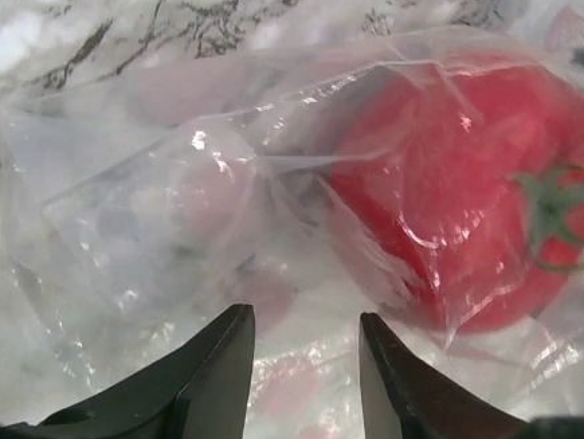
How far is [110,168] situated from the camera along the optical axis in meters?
0.138

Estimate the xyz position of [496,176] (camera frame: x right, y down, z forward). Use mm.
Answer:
(49, -10, 124)

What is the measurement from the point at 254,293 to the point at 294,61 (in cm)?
7.3

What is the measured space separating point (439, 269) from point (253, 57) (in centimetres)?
7.7

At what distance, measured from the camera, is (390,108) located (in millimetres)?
138

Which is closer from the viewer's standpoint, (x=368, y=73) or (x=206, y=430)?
(x=206, y=430)

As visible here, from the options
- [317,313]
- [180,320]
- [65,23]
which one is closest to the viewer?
[65,23]

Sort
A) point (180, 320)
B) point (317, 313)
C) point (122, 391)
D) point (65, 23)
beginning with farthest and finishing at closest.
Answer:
point (317, 313)
point (180, 320)
point (65, 23)
point (122, 391)

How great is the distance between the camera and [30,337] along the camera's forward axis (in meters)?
0.142

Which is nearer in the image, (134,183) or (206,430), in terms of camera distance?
(206,430)

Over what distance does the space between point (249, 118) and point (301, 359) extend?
9.2 centimetres

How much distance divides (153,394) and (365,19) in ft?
0.412

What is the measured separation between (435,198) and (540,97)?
0.037m

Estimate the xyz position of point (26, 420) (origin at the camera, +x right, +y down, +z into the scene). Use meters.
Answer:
(-0.075, 0.057, 0.148)

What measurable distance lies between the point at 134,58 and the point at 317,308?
102mm

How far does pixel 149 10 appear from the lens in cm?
13.2

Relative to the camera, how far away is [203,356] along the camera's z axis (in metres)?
0.103

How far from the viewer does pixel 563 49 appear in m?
0.211

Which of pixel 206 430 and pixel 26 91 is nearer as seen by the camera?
pixel 206 430

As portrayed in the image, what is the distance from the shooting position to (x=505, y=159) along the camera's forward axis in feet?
0.408

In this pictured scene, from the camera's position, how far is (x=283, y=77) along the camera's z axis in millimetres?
154

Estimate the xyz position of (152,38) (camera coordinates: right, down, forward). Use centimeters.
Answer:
(-3.4, -4.4, 13.4)

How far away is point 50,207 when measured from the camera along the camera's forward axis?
134 millimetres
